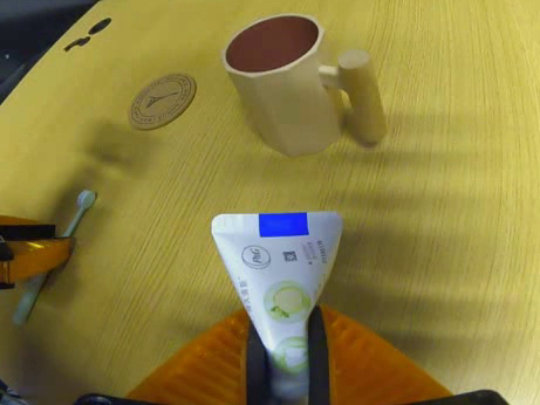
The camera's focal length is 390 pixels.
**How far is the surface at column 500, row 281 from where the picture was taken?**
Its depth is about 208 mm.

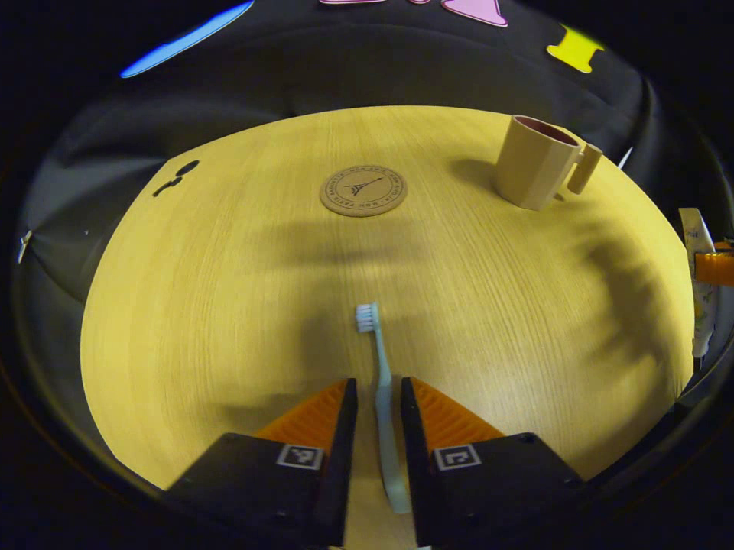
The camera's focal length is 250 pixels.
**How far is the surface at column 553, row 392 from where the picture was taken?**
Its depth is about 125 mm.

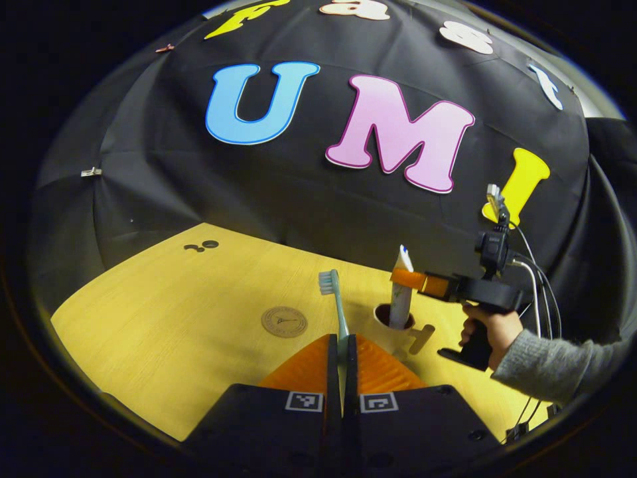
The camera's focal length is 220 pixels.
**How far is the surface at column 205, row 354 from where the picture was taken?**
Its depth is about 269 mm.

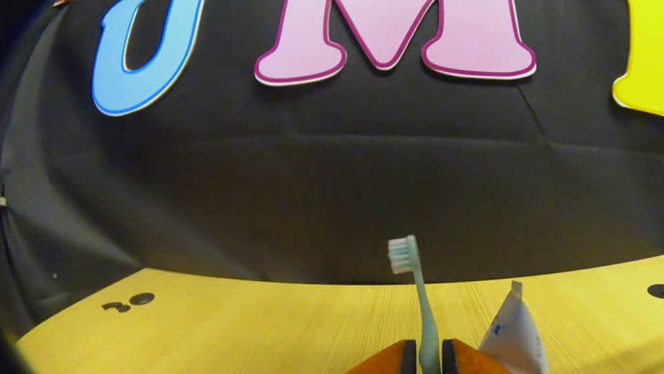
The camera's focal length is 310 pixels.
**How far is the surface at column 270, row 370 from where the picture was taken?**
Its depth is about 270 mm.

